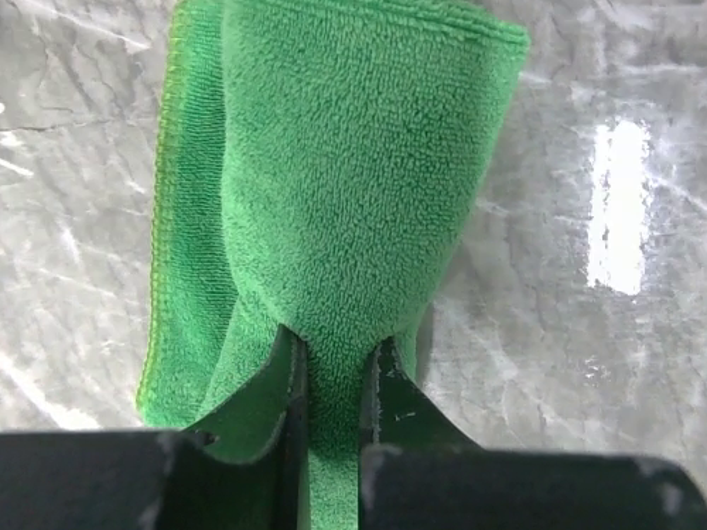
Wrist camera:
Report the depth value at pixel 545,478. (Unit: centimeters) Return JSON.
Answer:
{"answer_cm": 3.2}
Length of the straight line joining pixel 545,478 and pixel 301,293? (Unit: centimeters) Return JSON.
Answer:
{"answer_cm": 9.8}
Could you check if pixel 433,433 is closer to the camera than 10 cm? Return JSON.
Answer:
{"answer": true}
